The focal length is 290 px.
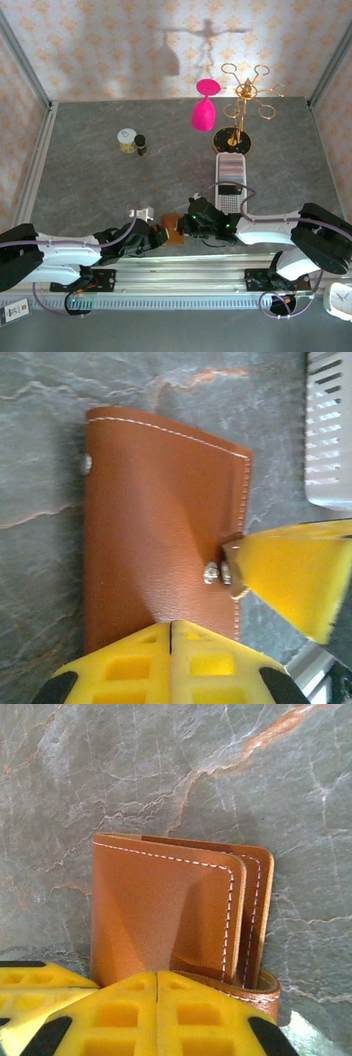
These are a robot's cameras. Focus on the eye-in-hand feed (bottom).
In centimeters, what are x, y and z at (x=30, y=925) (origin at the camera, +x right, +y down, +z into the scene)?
(-10.6, 3.3, 20.2)

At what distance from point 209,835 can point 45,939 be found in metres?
0.142

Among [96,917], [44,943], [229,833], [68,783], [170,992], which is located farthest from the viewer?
[44,943]

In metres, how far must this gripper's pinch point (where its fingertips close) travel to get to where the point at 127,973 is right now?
0.031

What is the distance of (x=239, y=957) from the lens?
0.099m

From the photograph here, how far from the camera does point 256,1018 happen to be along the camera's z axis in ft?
0.211

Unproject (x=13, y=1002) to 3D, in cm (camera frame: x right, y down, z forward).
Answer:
(-6.2, 4.7, 10.5)

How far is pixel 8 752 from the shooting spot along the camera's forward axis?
8.01 inches

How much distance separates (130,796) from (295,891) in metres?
0.083

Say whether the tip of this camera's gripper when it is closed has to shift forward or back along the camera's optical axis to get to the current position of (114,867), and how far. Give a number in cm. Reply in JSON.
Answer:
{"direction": "forward", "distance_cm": 2.3}

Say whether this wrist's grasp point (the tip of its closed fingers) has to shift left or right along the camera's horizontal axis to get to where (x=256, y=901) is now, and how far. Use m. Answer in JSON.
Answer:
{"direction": "right", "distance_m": 0.031}

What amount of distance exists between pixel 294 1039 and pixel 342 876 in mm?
55

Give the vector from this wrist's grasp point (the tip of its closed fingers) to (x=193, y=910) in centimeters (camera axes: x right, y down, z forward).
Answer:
(1.1, -2.5, 0.0)

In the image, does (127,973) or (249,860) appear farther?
(127,973)

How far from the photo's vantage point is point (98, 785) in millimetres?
145

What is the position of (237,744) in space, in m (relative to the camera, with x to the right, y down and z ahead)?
(0.021, -0.047, 0.100)

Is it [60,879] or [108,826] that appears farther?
[60,879]

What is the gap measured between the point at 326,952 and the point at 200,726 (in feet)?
0.293

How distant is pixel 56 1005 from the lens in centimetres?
10.5

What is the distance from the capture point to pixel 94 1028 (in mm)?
60

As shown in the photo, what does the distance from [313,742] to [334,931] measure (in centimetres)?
5.6

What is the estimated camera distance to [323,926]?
0.089m

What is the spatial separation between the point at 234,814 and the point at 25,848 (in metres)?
0.160

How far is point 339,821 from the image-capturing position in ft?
0.274

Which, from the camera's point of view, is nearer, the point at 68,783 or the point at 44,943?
the point at 68,783

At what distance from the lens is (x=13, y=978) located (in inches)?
4.94

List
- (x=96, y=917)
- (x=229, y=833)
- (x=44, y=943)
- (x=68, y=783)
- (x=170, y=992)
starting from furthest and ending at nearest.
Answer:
(x=44, y=943) > (x=68, y=783) > (x=96, y=917) > (x=229, y=833) > (x=170, y=992)
